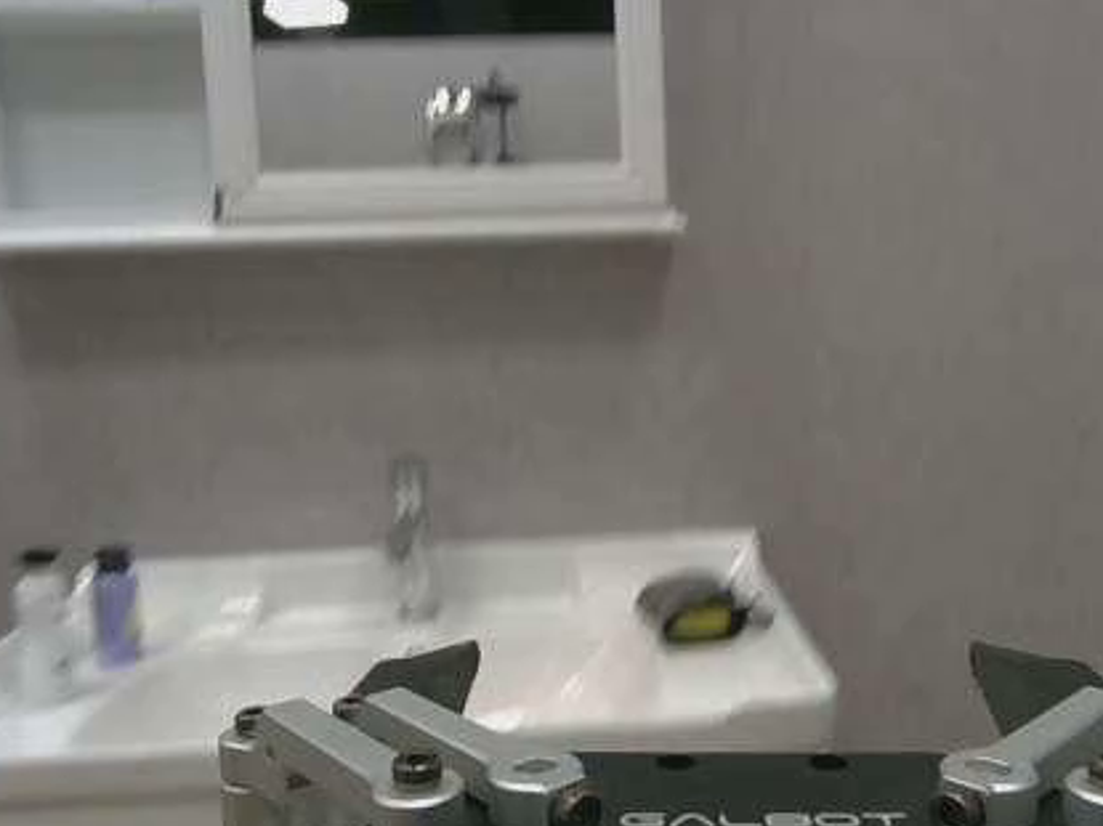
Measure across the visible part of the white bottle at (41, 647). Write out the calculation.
Physical size ≈ 14.7 cm
Edge pixels: (38, 551), (44, 705)
Apparent size = √((44 - 38)² + (705 - 551)²) = 154 px
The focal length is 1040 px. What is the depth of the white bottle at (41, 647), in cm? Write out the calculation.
Distance = focal length · physical size / apparent size = 1040 · 14.7 / 154 = 99.3 cm
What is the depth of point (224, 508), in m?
1.240
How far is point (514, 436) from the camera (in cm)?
125.9
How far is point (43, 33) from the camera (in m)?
1.145
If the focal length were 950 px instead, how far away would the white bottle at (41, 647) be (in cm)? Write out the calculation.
Distance = focal length · physical size / apparent size = 950 · 14.7 / 154 = 90.7 cm
